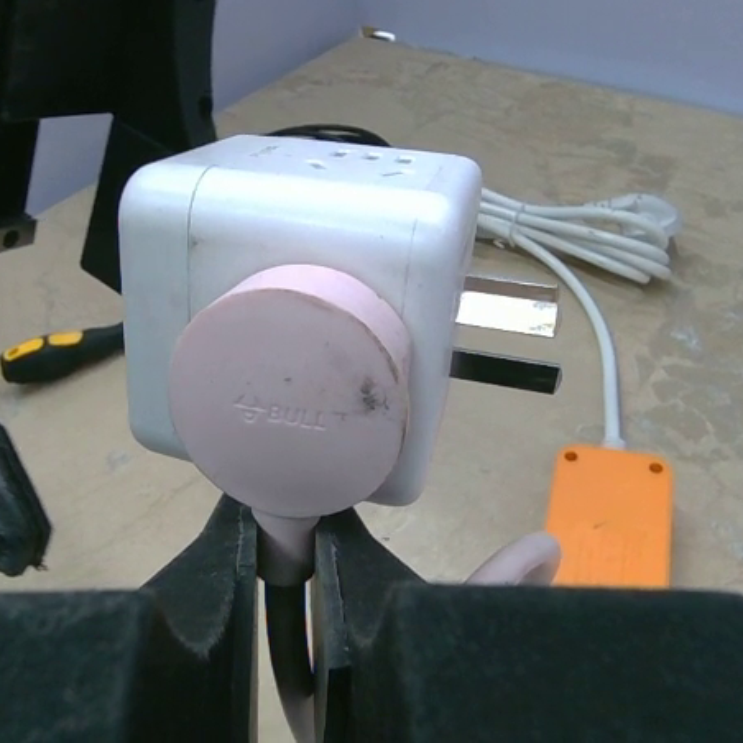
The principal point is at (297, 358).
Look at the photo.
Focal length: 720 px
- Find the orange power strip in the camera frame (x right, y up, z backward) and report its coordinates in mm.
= [139, -58, -315]
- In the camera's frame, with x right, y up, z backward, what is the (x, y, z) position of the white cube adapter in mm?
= [0, 18, -108]
